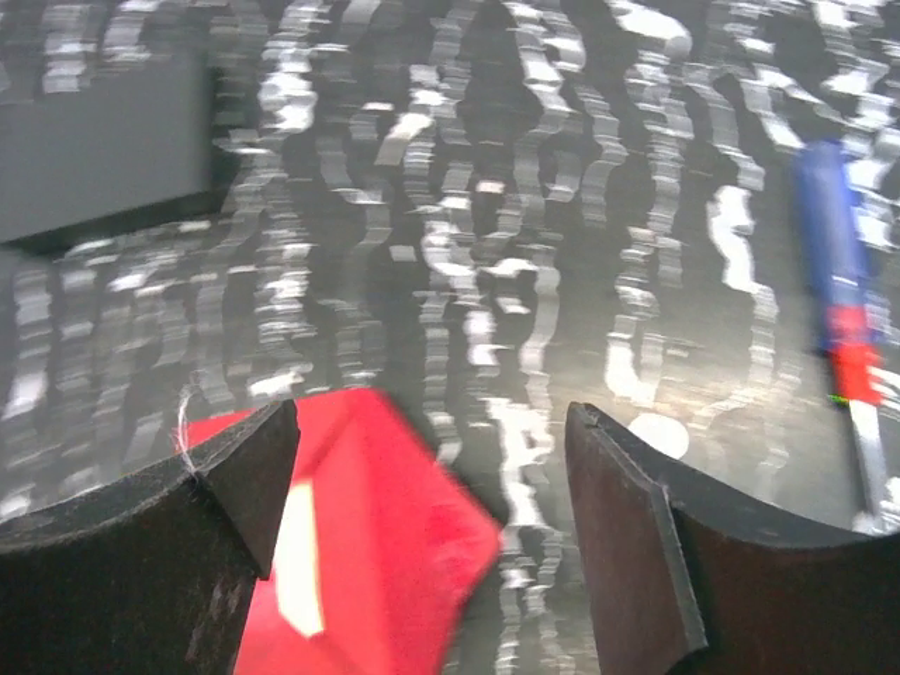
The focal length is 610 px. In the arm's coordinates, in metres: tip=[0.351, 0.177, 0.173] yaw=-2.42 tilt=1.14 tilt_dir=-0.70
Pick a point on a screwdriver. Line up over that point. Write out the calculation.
Screwdriver: pixel (837, 256)
Spot straight below the gripper: (538, 454)
Offset right in the image ≈ 0.137 m
Offset up in the image ≈ 0.080 m
Image right, in the arm's axes = (cos(yaw), sin(yaw)) = (cos(-2.42), sin(-2.42)) = (-0.751, -0.661)
Image up, in the arm's axes = (-sin(yaw), cos(yaw)) = (0.661, -0.751)
Move = offset right × image right + offset up × image up = 0.137 × (-0.751, -0.661) + 0.080 × (0.661, -0.751) = (-0.050, -0.151) m
Goal = tip + move = (0.351, 0.177) + (-0.050, -0.151) = (0.301, 0.026) m
Distance to move = √((-0.050)² + (-0.151)²) = 0.159 m
Lined up before the move (within 0.02 m)? 0.159 ≥ 0.02, so no
